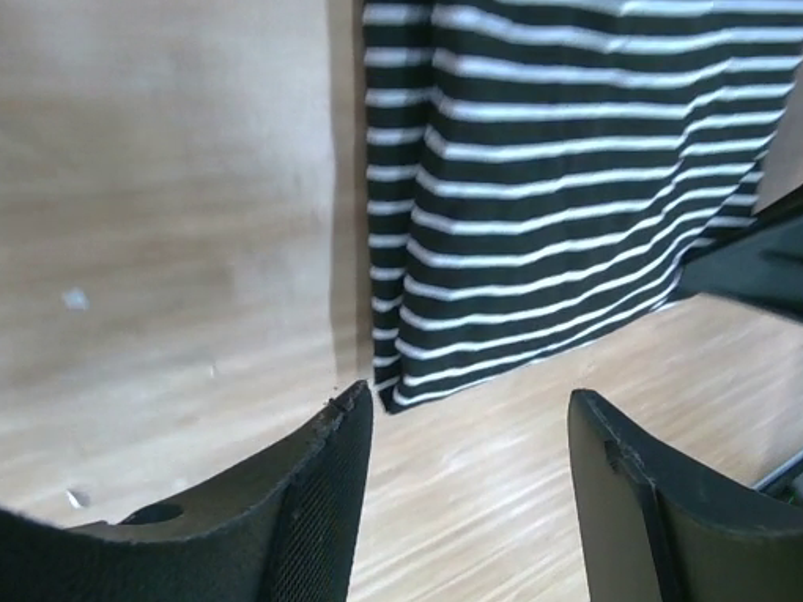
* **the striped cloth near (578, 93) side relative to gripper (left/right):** right
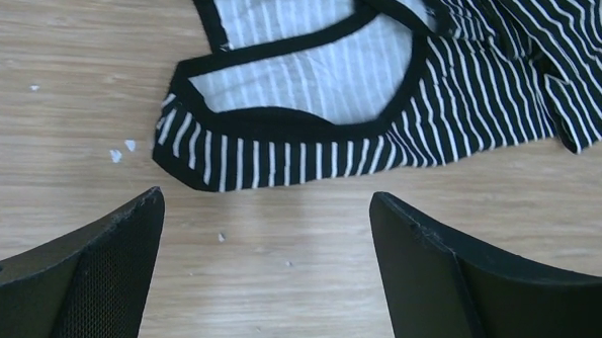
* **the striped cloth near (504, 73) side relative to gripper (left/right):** right
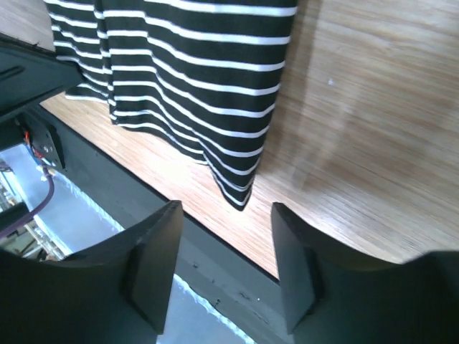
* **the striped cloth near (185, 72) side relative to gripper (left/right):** left
